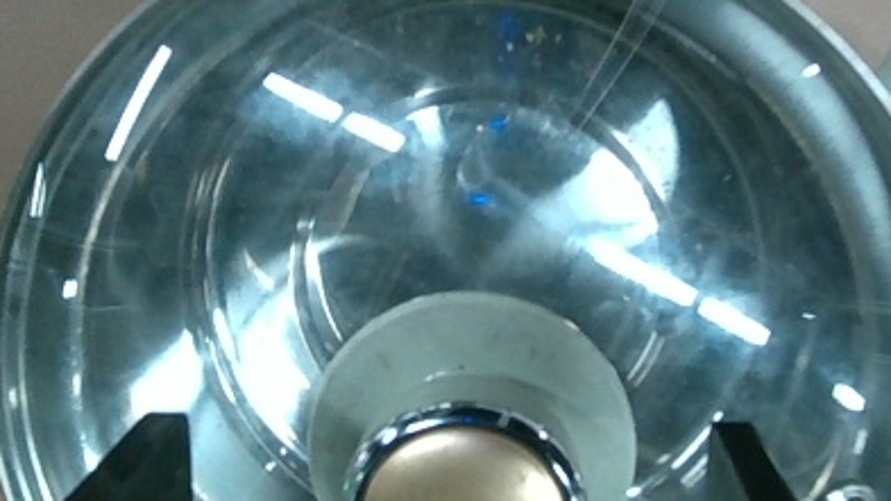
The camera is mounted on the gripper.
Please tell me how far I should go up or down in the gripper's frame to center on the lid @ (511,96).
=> 6.4 cm up
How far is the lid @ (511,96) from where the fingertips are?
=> around 14.6 cm
